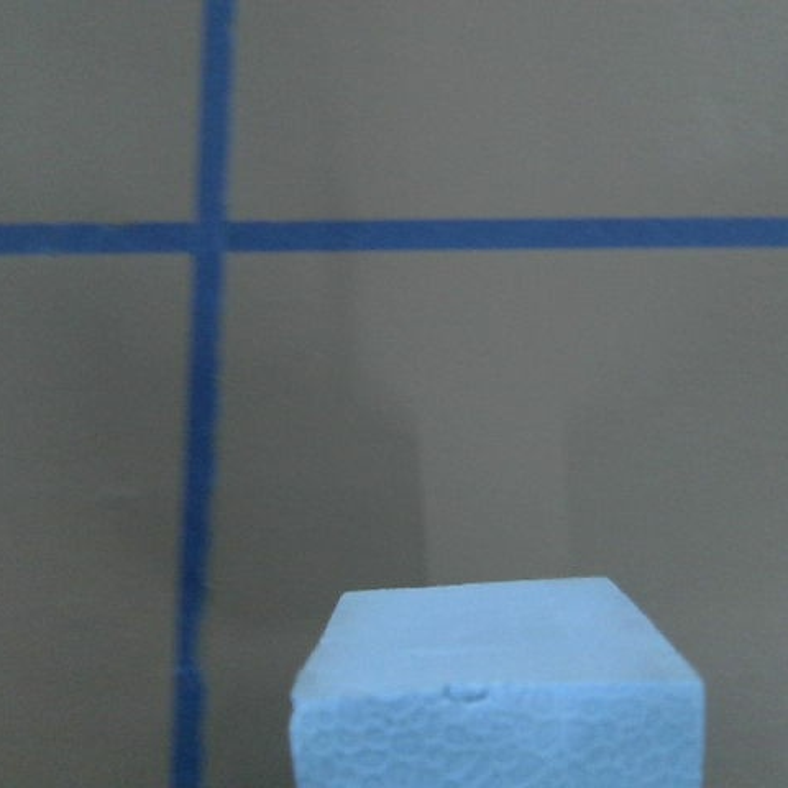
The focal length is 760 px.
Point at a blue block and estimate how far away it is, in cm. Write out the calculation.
Pixel: (526, 682)
Edges: (296, 682), (700, 682)
Size in the image = 700 - 296 = 404 px
True size ≈ 7.1 cm
Depth = focal length · true size / size in the image = 760 · 7.1 / 404 = 13.4 cm
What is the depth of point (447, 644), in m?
0.15
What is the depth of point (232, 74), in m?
0.24
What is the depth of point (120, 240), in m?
0.24
